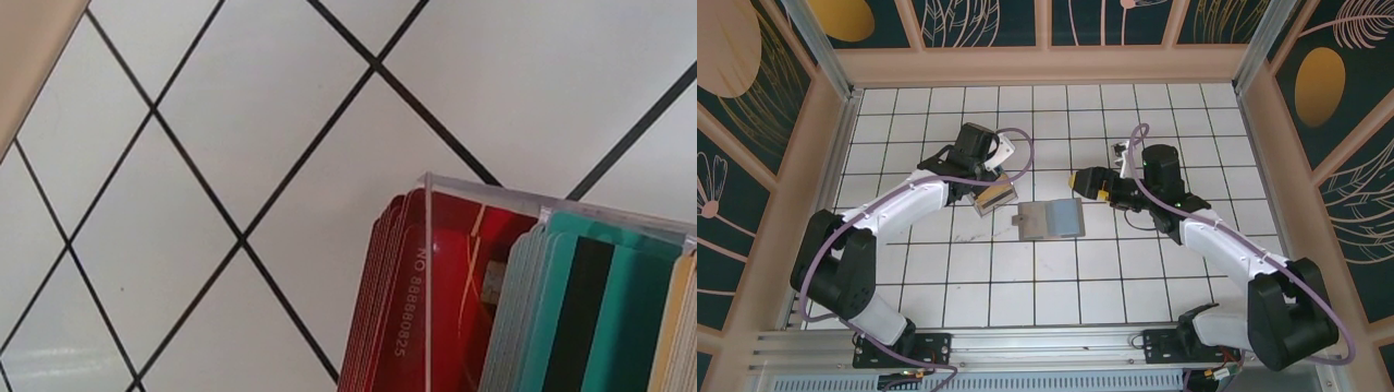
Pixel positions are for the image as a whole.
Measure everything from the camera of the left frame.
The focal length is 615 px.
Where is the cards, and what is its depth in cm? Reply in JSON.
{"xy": [574, 345], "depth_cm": 14.0}
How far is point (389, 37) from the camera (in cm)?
24.5
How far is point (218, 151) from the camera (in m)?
0.291
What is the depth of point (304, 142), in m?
0.264
